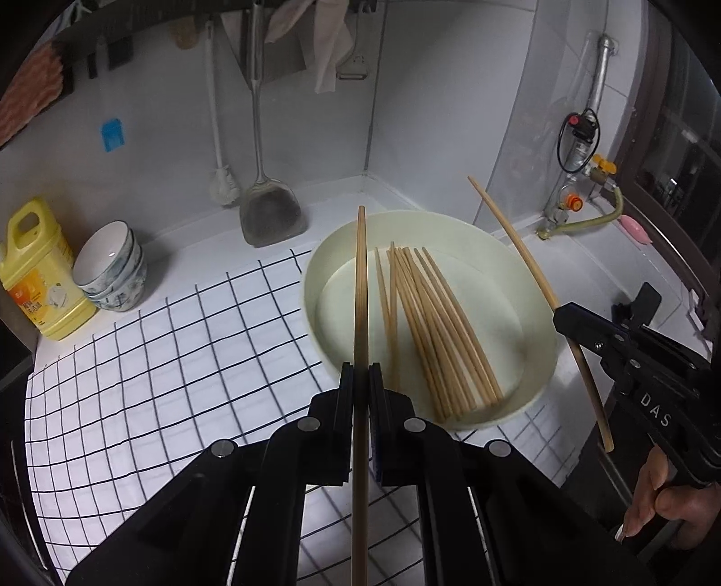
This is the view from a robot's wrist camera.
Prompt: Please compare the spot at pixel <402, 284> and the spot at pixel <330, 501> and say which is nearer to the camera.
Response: spot at pixel <330, 501>

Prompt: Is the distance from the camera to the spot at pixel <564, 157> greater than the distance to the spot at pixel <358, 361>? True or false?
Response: True

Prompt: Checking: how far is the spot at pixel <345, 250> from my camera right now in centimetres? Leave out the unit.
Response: 34.6

